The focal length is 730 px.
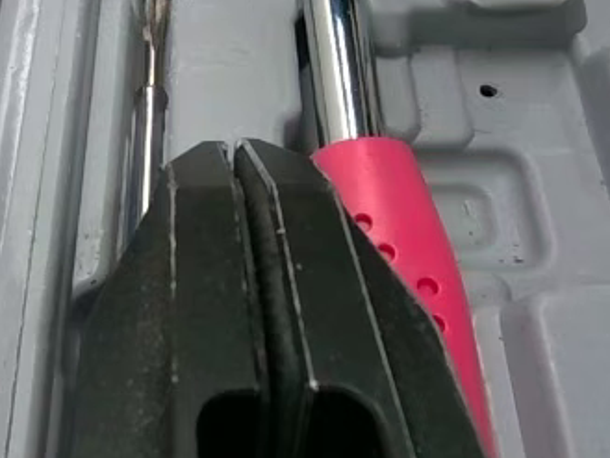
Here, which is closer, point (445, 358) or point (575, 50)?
point (445, 358)

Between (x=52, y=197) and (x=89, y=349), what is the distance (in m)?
0.036

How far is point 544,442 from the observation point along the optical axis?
3.66 inches

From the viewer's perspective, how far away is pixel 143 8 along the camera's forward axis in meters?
0.125

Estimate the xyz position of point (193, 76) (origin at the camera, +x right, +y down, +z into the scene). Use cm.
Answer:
(-1.8, -2.4, 11.2)

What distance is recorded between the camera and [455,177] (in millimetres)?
116

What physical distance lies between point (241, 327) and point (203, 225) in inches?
0.81

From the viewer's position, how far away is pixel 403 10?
4.73 inches

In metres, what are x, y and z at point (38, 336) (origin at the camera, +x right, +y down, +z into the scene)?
(-0.033, 0.014, 0.089)

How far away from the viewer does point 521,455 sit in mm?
96

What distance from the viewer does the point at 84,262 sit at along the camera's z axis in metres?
0.098

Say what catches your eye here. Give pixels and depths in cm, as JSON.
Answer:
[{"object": "hammer", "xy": [325, 19], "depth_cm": 11.7}, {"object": "thin metal shaft", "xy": [154, 95], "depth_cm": 11.5}]

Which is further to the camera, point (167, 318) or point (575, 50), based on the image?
point (575, 50)

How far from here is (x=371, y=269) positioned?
7.5cm

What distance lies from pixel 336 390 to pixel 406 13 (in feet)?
0.258

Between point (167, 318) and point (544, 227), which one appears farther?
point (544, 227)

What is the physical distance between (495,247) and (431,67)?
0.031 metres

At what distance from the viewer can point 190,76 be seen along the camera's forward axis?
11.2cm
